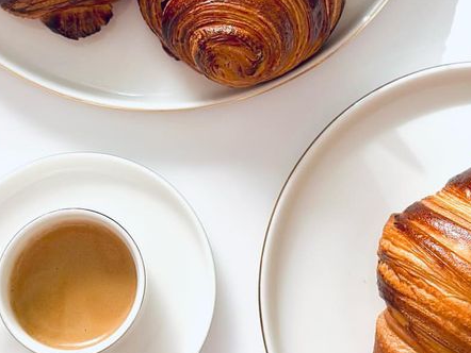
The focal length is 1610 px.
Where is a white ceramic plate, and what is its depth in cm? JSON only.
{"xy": [348, 300], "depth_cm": 71.1}
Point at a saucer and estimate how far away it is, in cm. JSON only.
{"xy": [150, 331], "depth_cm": 70.0}
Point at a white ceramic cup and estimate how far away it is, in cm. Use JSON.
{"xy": [4, 269], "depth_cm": 66.5}
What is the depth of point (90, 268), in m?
0.686
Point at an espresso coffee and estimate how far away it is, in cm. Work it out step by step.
Position in the image: (72, 284)
Edge pixels: (32, 336), (114, 232)
Apparent size = sqrt((114 - 32)^2 + (336 - 232)^2) = 132 px
True size ≈ 5.6 cm
Distance from the camera = focal length * true size / apparent size = 1610 * 5.6 / 132 = 68.3 cm
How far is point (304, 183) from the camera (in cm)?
70.8
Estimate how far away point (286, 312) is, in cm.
70.9
